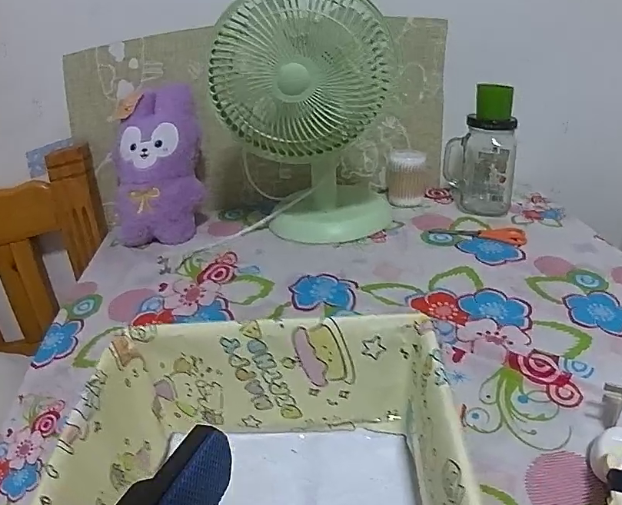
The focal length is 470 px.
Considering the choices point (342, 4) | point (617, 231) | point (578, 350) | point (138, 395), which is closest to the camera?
point (138, 395)

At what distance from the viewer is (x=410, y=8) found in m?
0.64

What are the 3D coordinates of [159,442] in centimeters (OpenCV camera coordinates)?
(-10.7, 12.2, 28.9)

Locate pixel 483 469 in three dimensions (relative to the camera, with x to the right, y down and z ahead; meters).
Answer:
(0.107, 0.141, 0.268)

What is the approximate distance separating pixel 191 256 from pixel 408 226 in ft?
0.95

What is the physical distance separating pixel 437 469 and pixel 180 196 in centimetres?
51.9

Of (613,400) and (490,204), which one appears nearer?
(613,400)

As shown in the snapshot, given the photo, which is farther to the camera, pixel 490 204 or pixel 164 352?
pixel 490 204

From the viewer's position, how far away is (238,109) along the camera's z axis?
0.51 m

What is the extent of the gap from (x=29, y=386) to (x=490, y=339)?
44.2 cm

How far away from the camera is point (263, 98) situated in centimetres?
49.2

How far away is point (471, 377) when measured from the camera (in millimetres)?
350

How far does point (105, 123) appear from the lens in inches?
26.48

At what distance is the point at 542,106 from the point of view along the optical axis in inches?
28.29

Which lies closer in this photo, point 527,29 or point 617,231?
point 527,29

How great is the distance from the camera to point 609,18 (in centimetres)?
64.6

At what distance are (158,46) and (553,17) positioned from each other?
0.63m

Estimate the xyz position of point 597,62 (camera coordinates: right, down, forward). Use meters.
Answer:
(0.485, -0.357, 0.683)

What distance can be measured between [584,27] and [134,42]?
0.73 metres

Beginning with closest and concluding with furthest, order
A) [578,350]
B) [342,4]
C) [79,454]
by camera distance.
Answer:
[79,454] → [578,350] → [342,4]

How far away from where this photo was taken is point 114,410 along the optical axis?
0.813ft

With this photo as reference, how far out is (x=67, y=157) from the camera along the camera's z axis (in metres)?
0.64

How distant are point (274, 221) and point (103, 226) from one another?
29.6 cm
